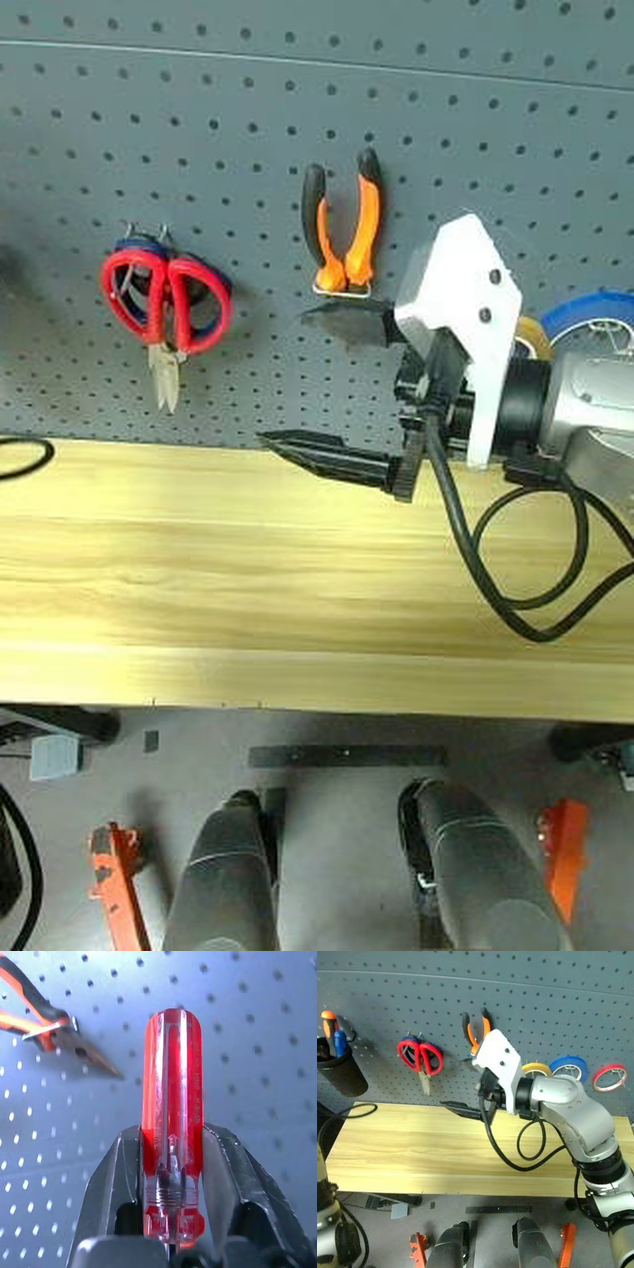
Looking at point column 6, row 1128 and the red-handled screwdriver at column 172, row 1117, what sits nearer the lens is the red-handled screwdriver at column 172, row 1117.
Seen from the camera, point column 135, row 1000 lies at a depth of 9 inches.
Of point column 297, row 1068 and point column 139, row 1160, the more remote from the camera is point column 297, row 1068.
The picture puts point column 273, row 1091 at a depth of 8 inches.
